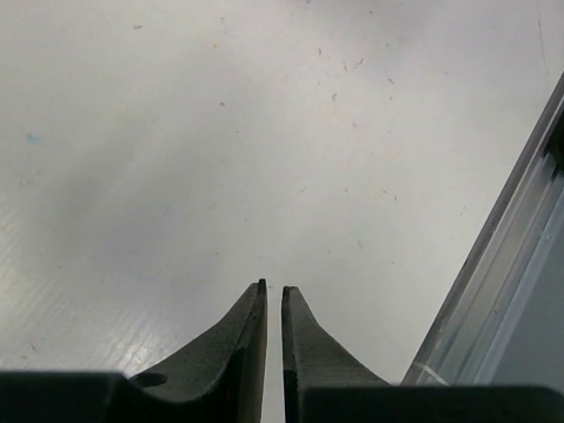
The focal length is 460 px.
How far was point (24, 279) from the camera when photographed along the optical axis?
0.28 meters

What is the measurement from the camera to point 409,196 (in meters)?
0.43

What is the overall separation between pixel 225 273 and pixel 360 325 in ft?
0.44

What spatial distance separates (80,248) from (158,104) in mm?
111

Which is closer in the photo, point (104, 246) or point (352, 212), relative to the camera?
point (104, 246)

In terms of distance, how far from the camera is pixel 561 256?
542 mm

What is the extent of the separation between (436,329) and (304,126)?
9.21 inches

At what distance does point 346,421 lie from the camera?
3.1cm

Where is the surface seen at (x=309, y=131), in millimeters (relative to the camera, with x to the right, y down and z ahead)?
(23, -65, 384)

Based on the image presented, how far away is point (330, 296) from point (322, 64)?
19.5 cm

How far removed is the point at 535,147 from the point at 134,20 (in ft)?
1.47

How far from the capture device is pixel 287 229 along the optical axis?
368 millimetres

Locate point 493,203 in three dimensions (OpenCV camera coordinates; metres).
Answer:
(0.228, -0.009, 0.490)

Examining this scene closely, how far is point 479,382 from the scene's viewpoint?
46.0 centimetres

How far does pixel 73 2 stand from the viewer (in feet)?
1.00

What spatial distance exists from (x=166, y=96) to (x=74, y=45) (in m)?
0.06

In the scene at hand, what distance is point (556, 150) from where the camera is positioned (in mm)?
534

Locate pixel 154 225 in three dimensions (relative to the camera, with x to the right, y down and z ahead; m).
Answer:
(-0.087, 0.010, 0.319)

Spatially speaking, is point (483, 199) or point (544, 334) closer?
point (483, 199)

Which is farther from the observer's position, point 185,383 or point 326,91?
point 326,91

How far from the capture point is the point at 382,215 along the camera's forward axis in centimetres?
41.6

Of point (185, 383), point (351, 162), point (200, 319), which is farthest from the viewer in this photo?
point (351, 162)

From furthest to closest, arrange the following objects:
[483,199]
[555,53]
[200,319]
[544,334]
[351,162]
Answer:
1. [555,53]
2. [544,334]
3. [483,199]
4. [351,162]
5. [200,319]
